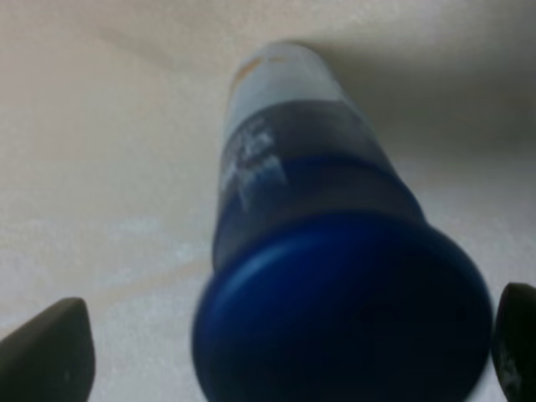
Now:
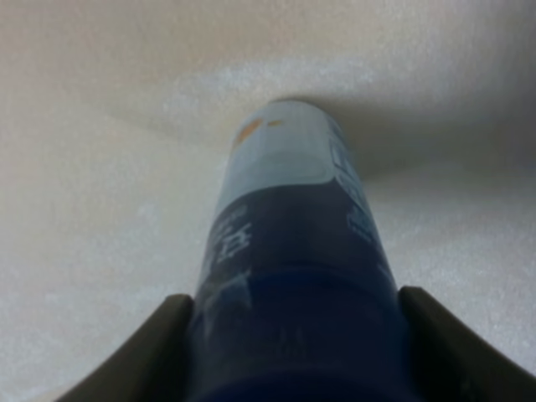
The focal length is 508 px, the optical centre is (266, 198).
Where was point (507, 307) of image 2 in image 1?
[474, 254]
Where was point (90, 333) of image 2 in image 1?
[72, 261]
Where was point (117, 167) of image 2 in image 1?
[107, 94]
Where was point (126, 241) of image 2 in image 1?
[112, 170]
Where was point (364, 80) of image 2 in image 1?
[354, 21]
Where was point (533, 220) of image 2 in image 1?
[504, 170]
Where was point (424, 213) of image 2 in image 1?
[402, 157]
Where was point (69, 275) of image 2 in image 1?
[54, 201]
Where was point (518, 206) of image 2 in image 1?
[491, 155]
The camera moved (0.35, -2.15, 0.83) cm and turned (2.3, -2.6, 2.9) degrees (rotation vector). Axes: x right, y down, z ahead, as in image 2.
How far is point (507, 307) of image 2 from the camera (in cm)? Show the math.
Match in image 1: (474, 254)
Lens distortion: small
Without the rotation = (474, 254) rotated by (-2.3, 2.6, -2.9) degrees = (506, 265)
Disparity in y = 265 - 307 = -42 px
Pixels from centre = 265 - 198 = 67 px
Depth = (focal length * move down - pixels from centre * move ahead) / disparity = (508 * (-2.15) - 67 * 0.83) / (-42) = (-1092.2 - 55.61) / (-42) = -1147.81 / (-42) = 27.3 cm
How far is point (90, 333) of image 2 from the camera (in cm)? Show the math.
Match in image 1: (72, 261)
Lens distortion: small
Without the rotation = (72, 261) rotated by (-2.3, 2.6, -2.9) degrees = (101, 290)
Disparity in y = 290 - 333 = -43 px
Pixels from centre = 290 - 198 = 92 px
Depth = (focal length * move down - pixels from centre * move ahead) / disparity = (508 * (-2.15) - 92 * 0.83) / (-43) = (-1092.2 - 76.36) / (-43) = -1168.56 / (-43) = 27.2 cm
